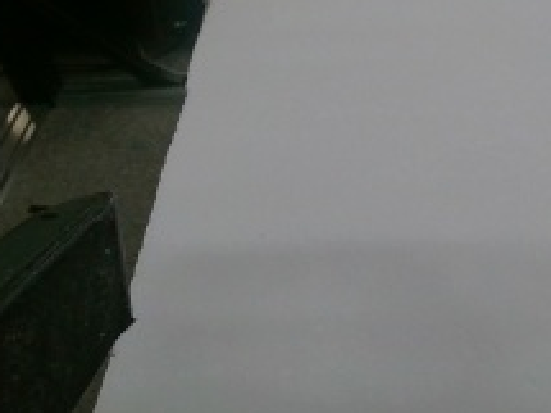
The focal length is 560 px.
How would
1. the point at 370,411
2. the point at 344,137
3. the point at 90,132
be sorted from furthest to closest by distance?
1. the point at 90,132
2. the point at 344,137
3. the point at 370,411

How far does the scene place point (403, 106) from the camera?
0.236m

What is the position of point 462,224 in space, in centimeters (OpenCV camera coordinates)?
(6.6, 0.6, 18.9)

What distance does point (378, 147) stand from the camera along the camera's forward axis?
0.220 meters

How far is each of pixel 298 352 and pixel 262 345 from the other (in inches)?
0.44

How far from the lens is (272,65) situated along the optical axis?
10.52 inches

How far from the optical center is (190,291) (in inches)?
7.29

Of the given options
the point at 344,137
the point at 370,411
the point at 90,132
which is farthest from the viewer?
the point at 90,132

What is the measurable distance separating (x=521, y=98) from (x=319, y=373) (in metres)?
0.150

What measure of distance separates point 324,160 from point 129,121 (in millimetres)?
819

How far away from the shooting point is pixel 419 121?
0.747 ft

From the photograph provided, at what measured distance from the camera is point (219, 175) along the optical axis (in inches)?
8.67

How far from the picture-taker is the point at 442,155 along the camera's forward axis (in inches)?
8.38

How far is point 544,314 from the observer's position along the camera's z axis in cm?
16.2

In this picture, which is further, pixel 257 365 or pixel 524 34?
pixel 524 34

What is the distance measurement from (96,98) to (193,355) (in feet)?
3.103

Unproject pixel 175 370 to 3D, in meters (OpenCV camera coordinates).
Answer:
(-0.029, 0.048, 0.167)

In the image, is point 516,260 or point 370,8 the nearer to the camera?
point 516,260

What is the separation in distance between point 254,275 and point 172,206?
46 millimetres

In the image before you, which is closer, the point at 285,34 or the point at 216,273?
the point at 216,273

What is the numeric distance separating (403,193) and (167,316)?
0.092 metres

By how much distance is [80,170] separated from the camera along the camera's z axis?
2.996 ft

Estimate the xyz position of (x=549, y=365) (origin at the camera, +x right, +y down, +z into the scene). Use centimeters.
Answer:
(7.9, 4.6, 15.1)
